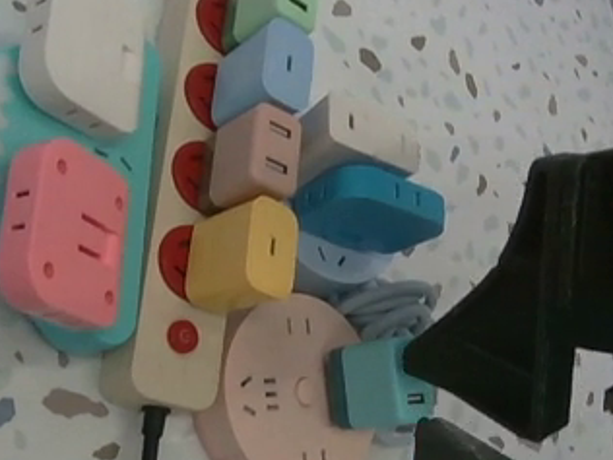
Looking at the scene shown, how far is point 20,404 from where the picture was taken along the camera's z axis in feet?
0.991

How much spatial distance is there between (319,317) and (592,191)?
16.8 cm

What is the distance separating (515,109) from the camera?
638 millimetres

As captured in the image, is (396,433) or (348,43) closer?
(396,433)

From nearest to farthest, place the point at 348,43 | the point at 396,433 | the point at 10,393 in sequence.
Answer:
the point at 10,393
the point at 396,433
the point at 348,43

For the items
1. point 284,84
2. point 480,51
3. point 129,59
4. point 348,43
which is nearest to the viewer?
point 129,59

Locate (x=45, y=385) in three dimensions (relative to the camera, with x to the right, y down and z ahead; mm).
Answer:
(-112, 66, 312)

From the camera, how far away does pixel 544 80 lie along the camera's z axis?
68.3 centimetres

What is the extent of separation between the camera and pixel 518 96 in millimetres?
648

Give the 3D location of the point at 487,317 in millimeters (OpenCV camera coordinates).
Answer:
(69, 34, 295)

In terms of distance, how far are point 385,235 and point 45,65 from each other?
0.184 metres

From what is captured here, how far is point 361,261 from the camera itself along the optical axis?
41.4 centimetres

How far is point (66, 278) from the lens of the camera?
267 millimetres

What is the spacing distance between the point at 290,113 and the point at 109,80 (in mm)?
84

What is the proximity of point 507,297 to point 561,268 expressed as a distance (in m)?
0.029

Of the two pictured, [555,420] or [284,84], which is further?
[284,84]

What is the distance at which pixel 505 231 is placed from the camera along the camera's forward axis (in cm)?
58.4

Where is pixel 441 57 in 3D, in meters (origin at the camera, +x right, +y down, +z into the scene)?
(0.098, -0.126, 0.586)

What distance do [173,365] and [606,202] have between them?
7.17 inches

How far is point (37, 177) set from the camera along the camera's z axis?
0.263m

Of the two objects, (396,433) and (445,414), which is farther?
(445,414)

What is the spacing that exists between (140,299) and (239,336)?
0.177 ft

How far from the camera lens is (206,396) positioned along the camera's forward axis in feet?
1.090
